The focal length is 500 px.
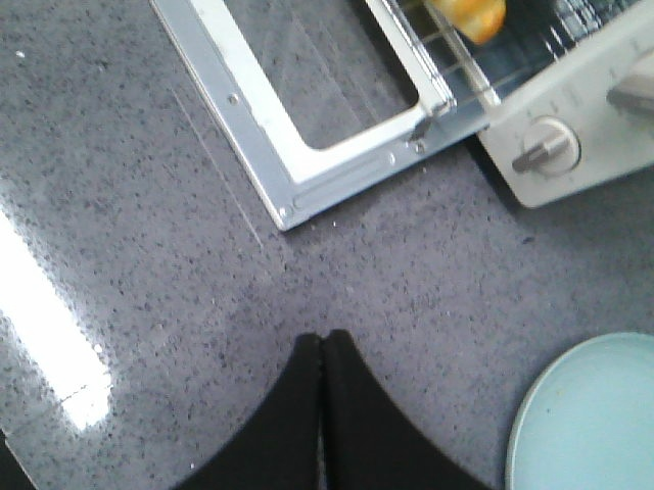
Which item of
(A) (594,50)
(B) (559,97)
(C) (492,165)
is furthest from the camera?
(C) (492,165)

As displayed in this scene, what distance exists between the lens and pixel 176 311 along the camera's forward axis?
293 mm

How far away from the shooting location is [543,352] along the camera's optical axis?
36.6cm

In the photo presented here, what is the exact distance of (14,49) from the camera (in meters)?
0.295

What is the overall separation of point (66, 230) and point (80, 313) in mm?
48

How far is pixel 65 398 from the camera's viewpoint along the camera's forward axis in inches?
10.56

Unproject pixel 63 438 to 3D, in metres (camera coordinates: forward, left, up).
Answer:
(0.264, 0.135, -0.107)

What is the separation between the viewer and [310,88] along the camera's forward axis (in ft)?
1.169

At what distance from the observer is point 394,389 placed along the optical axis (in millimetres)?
327

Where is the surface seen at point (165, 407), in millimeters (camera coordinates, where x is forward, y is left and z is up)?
(281, 88, -97)

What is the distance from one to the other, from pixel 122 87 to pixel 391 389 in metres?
0.254

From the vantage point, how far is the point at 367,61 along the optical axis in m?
0.374

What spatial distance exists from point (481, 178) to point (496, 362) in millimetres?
136

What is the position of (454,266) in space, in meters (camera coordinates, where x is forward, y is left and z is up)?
(0.361, -0.093, -0.024)

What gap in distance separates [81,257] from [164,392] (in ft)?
0.290

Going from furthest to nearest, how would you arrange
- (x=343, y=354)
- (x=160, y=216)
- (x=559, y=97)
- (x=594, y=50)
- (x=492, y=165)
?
1. (x=492, y=165)
2. (x=160, y=216)
3. (x=559, y=97)
4. (x=594, y=50)
5. (x=343, y=354)

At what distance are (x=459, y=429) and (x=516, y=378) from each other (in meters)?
0.057

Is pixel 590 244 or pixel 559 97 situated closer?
pixel 559 97

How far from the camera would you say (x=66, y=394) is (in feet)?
0.881

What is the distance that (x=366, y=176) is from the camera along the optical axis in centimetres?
31.1

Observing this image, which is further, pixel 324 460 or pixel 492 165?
pixel 492 165

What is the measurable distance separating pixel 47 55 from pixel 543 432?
0.398 metres

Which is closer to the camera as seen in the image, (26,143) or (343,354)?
(343,354)
